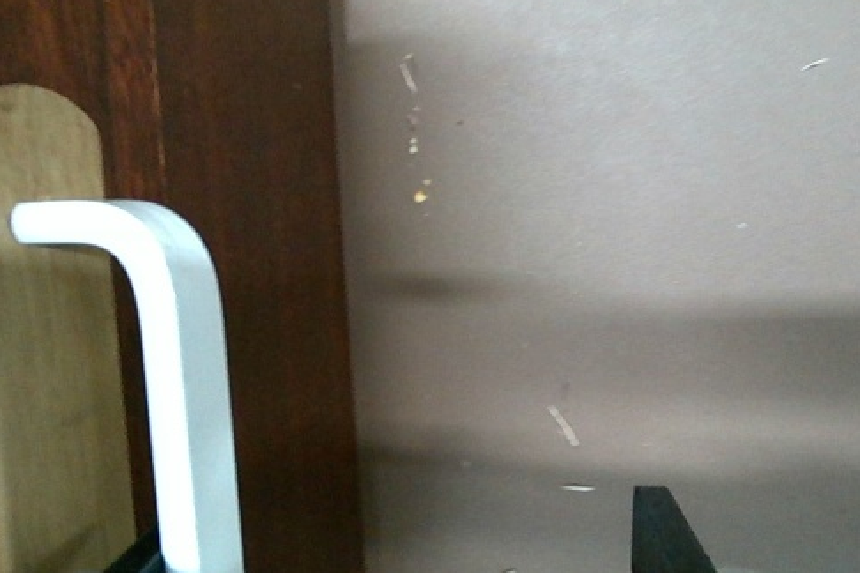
jaws-to-handle @ x=190, y=414 translation: left 3.8cm / up 3.8cm / back 4.6cm
